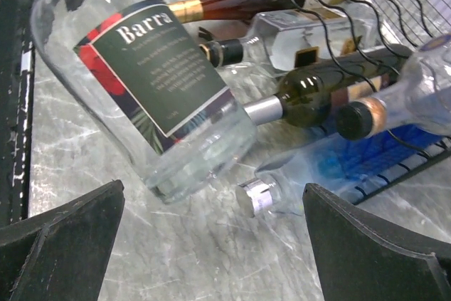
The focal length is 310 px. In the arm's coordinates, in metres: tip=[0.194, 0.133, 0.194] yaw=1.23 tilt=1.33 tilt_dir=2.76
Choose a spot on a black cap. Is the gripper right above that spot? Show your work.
Black cap: at (352, 117)
Where the gripper would land: (183, 251)
Error right in the image ≈ 0.105 m
Error up in the image ≈ 0.072 m
Image right, in the arm's axes = (cos(yaw), sin(yaw)) = (cos(1.23), sin(1.23)) = (0.334, 0.942)
Image up, in the arm's axes = (-sin(yaw), cos(yaw)) = (-0.942, 0.334)
Move = error right * image right + error up * image up = 0.105 * (0.334, 0.942) + 0.072 * (-0.942, 0.334) = (-0.033, 0.123) m
Goal = tip + move = (0.194, 0.133) + (-0.033, 0.123) = (0.161, 0.256) m
Length of the move = sqrt((-0.033)^2 + 0.123^2) = 0.127 m
Lined up (within 0.02 m)? 0.127 >= 0.02, so no
